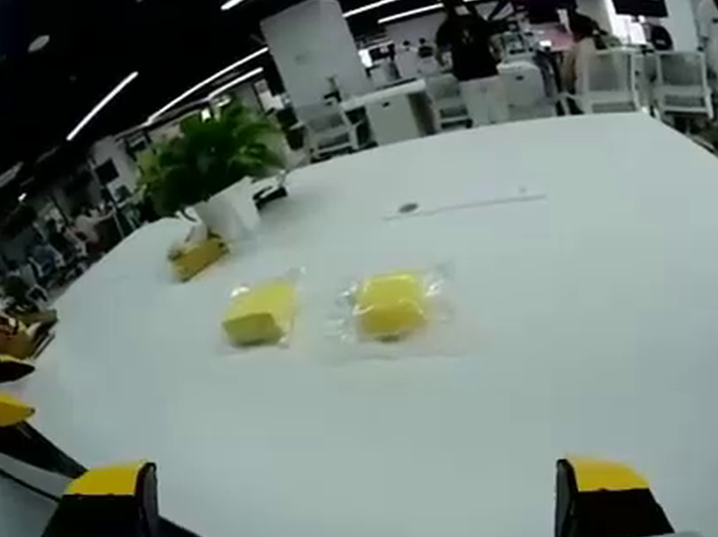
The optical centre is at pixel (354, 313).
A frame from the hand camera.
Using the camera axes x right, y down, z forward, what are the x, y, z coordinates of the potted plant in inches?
-12.8, -11.2, 27.8

